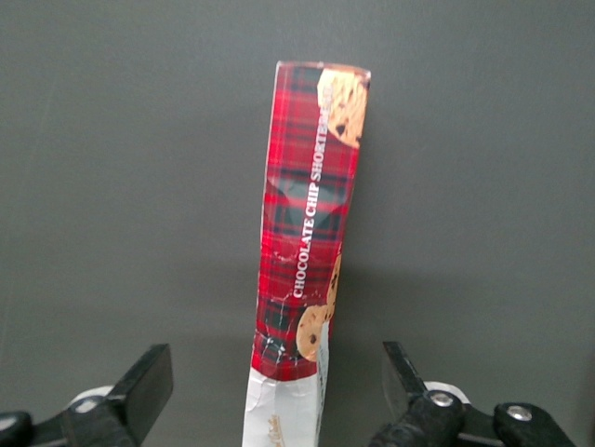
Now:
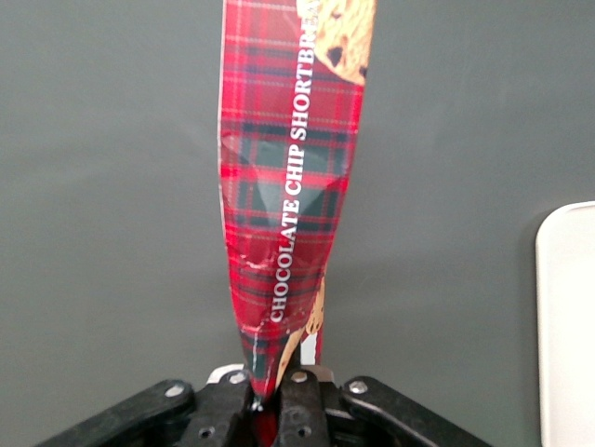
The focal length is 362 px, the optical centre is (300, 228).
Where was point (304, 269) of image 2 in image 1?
moved
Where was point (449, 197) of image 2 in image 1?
[566, 68]
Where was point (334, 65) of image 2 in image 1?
moved
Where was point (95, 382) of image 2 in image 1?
[67, 204]
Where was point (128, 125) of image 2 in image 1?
out of view
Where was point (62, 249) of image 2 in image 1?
[59, 25]
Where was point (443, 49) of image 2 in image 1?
out of view
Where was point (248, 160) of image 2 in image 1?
moved
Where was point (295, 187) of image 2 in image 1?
moved
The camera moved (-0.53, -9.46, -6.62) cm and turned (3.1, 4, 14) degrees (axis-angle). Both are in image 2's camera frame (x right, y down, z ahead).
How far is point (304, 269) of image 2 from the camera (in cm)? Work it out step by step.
In image 1: it moved, so can't triangulate
Estimated depth ≈ 11.1 cm
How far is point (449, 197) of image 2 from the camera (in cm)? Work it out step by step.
In image 1: (566, 68)
Lens distortion: small
Corrected for the turn = (566, 68) rotated by (-3.1, -4, -14) degrees = (483, 45)
Shift in y = 45 − 197 = -152 px
Pixels from centre = 45 − 228 = -183 px
Depth = (focal length × move down − pixels from centre × move ahead) ÷ shift = (362 × (-9.46) − (-183) × (-6.62)) ÷ (-152) = (-3424.52 − 1211.46) ÷ (-152) = -4635.98 ÷ (-152) = 30.5 cm
